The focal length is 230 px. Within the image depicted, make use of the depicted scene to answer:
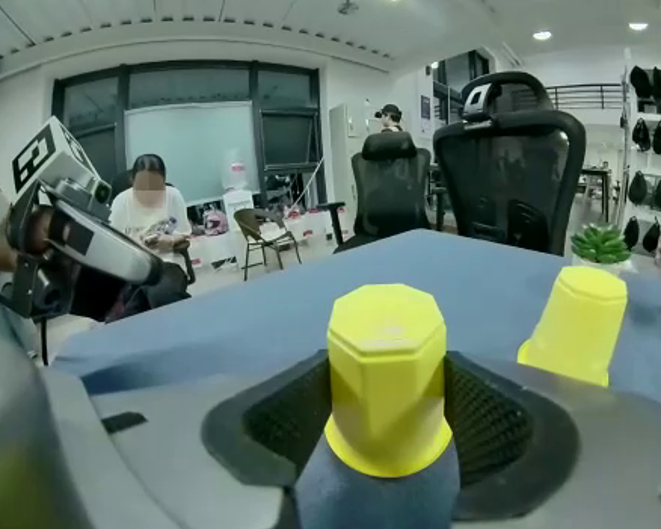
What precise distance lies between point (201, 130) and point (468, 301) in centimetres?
342.4

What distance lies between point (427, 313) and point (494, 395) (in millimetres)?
41

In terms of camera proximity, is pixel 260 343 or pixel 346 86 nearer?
pixel 260 343

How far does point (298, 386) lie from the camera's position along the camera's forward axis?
0.078m

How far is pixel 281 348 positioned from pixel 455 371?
169 mm

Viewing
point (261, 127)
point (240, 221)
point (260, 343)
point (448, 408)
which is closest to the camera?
point (448, 408)

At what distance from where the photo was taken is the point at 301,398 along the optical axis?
0.260 feet

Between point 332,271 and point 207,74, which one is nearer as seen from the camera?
point 332,271

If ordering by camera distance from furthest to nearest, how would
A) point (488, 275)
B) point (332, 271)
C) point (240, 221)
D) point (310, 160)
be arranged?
point (310, 160) → point (240, 221) → point (332, 271) → point (488, 275)

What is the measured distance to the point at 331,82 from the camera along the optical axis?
274.2 cm

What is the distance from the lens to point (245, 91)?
2.630 metres

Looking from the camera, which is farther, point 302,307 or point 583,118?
point 583,118

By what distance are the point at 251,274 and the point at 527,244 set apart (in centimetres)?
242.7

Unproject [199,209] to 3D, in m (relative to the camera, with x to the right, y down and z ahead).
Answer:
(-1.699, -0.664, 2.829)

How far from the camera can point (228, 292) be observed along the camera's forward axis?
0.338m

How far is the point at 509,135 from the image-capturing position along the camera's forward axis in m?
0.414

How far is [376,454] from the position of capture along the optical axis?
0.306 feet

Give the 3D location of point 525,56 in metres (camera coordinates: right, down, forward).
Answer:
(5.043, -5.839, 3.255)

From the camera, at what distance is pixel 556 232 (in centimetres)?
41.7

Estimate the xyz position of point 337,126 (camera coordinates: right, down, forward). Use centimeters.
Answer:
(2.0, -183.7, 276.7)

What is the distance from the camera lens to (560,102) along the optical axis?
321.4cm

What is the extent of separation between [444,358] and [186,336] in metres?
0.267

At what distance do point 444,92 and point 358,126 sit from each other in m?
3.169
